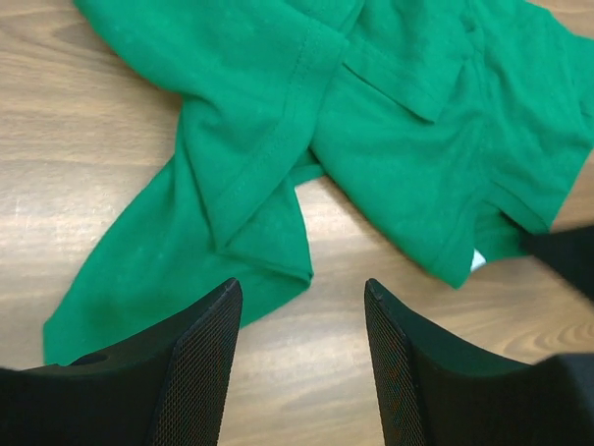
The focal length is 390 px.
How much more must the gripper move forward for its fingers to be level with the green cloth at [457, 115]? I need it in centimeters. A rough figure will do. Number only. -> 15
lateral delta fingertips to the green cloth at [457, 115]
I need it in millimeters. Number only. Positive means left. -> -103
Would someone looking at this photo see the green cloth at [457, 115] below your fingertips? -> no
